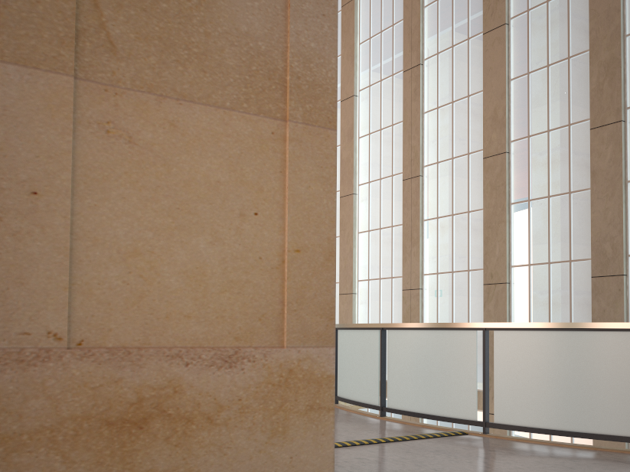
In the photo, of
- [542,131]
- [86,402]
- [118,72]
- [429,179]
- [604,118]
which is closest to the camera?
[86,402]

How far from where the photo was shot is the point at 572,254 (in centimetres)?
1673

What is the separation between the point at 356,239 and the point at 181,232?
727 inches

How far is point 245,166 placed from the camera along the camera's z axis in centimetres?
603

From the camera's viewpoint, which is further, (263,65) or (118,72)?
(263,65)

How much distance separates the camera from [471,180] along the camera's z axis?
1971cm

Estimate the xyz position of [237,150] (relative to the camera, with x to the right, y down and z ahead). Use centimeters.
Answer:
(-68, -75, 601)

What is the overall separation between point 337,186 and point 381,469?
17985 millimetres

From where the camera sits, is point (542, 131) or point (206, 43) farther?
point (542, 131)

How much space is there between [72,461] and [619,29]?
15.7 meters

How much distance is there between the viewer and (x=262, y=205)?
6.09 meters

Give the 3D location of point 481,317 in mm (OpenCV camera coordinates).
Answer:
(4624, 2279, 18838)

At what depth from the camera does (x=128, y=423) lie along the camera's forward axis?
5.14 metres

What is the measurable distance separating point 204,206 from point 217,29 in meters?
1.56

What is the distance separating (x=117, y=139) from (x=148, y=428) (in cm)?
231

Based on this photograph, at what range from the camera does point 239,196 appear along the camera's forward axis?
5.97m

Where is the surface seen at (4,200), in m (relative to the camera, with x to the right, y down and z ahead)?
(-2.23, -0.26, 4.84)

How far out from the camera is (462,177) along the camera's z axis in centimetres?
2000

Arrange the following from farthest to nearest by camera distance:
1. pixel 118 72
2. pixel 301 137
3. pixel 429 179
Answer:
pixel 429 179 → pixel 301 137 → pixel 118 72

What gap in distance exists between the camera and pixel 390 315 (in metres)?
22.0

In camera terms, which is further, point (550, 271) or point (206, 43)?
point (550, 271)

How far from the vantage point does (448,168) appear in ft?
67.3

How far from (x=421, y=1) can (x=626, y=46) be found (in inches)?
301
